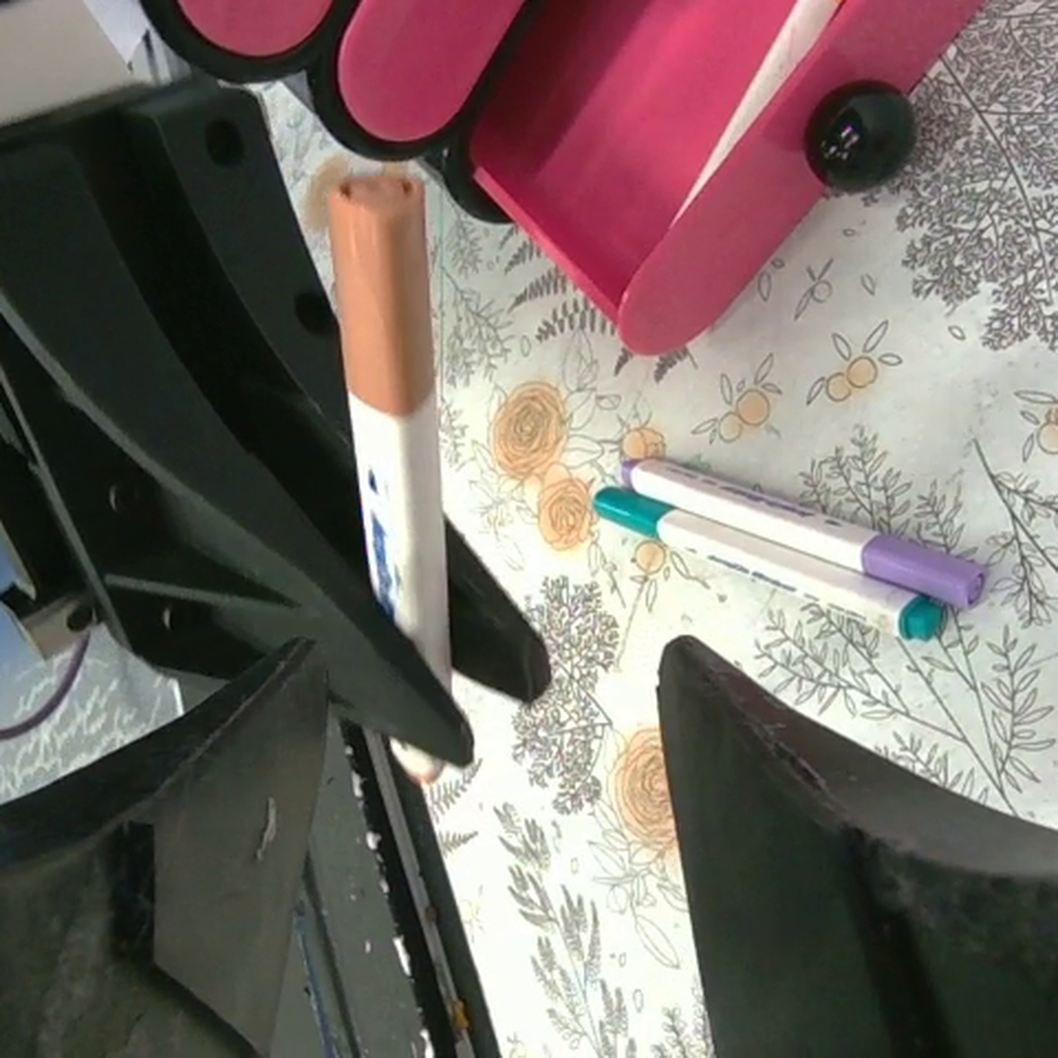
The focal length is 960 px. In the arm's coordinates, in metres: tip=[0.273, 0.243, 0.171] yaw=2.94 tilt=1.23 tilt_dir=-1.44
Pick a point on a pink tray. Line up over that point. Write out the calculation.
Pink tray: at (620, 82)
Where the gripper would land: (897, 701)
Gap right in the picture ~ -0.074 m
Gap up in the picture ~ 0.231 m
Picture right, in the arm's axes = (cos(yaw), sin(yaw)) = (cos(2.94), sin(2.94)) = (-0.980, 0.200)
Picture up, in the arm's axes = (-sin(yaw), cos(yaw)) = (-0.200, -0.980)
Move = gap right * picture right + gap up * picture up = -0.074 * (-0.980, 0.200) + 0.231 * (-0.200, -0.980) = (0.026, -0.241) m
Target = tip + move = (0.273, 0.243) + (0.026, -0.241) = (0.299, 0.002) m
Distance to move = sqrt(0.026**2 + (-0.241)**2) = 0.242 m
Lined up before the move (within 0.02 m)? 0.242 >= 0.02, so no
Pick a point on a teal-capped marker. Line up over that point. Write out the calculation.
Teal-capped marker: at (801, 574)
Where the gripper would land: (897, 701)
Gap right in the picture ~ -0.021 m
Gap up in the picture ~ 0.037 m
Picture right, in the arm's axes = (cos(yaw), sin(yaw)) = (cos(2.94), sin(2.94)) = (-0.980, 0.200)
Picture up, in the arm's axes = (-sin(yaw), cos(yaw)) = (-0.200, -0.980)
Move = gap right * picture right + gap up * picture up = -0.021 * (-0.980, 0.200) + 0.037 * (-0.200, -0.980) = (0.013, -0.040) m
Target = tip + move = (0.273, 0.243) + (0.013, -0.040) = (0.286, 0.203) m
Distance to move = sqrt(0.013**2 + (-0.040)**2) = 0.042 m
Lined up before the move (within 0.02 m)? 0.042 >= 0.02, so no
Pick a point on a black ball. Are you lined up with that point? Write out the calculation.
Black ball: at (860, 137)
Where the gripper would land: (897, 701)
Gap right in the picture ~ 0.019 m, ignoring height (the point only appears left of the landing spot because of the viewpoint)
Gap up in the picture ~ 0.152 m
Picture right, in the arm's axes = (cos(yaw), sin(yaw)) = (cos(2.94), sin(2.94)) = (-0.980, 0.200)
Picture up, in the arm's axes = (-sin(yaw), cos(yaw)) = (-0.200, -0.980)
Move = gap right * picture right + gap up * picture up = 0.019 * (-0.980, 0.200) + 0.152 * (-0.200, -0.980) = (-0.049, -0.145) m
Target = tip + move = (0.273, 0.243) + (-0.049, -0.145) = (0.224, 0.098) m
Distance to move = sqrt((-0.049)**2 + (-0.145)**2) = 0.153 m
Lined up (within 0.02 m)? 0.153 >= 0.02, so no
